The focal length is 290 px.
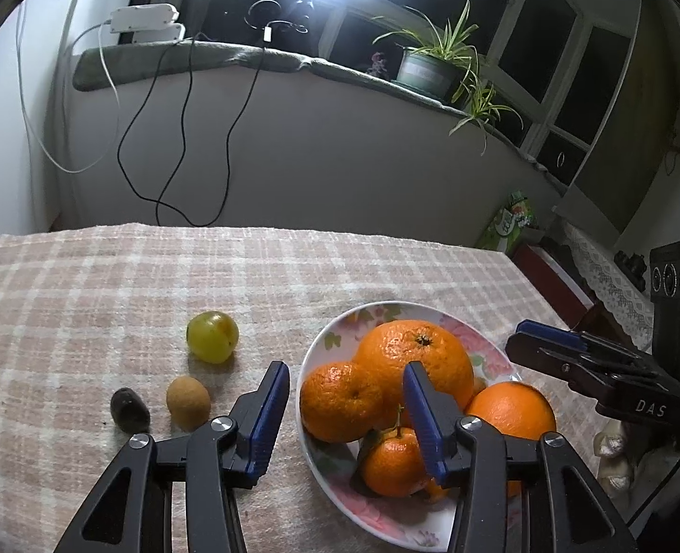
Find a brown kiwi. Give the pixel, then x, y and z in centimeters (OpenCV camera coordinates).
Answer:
(188, 402), at (-7.9, 6.4, 12.6)

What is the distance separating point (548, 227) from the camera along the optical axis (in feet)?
3.37

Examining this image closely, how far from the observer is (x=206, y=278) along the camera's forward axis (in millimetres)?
222

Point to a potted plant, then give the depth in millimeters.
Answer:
(428,68), 524 millimeters

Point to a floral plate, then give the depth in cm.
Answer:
(423,524), 10.0 cm

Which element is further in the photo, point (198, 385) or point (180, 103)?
point (180, 103)

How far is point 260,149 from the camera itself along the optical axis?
1.620 feet

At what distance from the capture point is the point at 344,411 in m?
0.11

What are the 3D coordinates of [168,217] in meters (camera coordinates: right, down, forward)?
(-0.333, -0.119, 0.490)

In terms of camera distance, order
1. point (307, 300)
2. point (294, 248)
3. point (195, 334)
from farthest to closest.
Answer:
point (294, 248) > point (307, 300) > point (195, 334)

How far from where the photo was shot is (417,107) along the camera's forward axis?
53.4cm

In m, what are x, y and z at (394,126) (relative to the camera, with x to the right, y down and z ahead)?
(0.113, -0.318, 0.551)

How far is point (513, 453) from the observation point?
61 millimetres

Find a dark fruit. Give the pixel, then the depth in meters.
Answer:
(129, 410), 0.110 meters

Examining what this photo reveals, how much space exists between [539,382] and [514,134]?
202.0cm

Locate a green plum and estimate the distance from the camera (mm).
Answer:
(212, 336), 157 mm

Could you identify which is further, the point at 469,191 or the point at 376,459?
the point at 469,191

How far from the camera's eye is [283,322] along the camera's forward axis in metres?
0.21

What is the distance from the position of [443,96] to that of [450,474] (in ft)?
2.42

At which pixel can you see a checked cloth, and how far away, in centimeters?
[115,286], 18.2 centimeters

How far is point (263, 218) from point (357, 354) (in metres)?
0.50

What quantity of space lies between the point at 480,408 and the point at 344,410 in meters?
0.08

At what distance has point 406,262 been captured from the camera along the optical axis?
0.34 metres
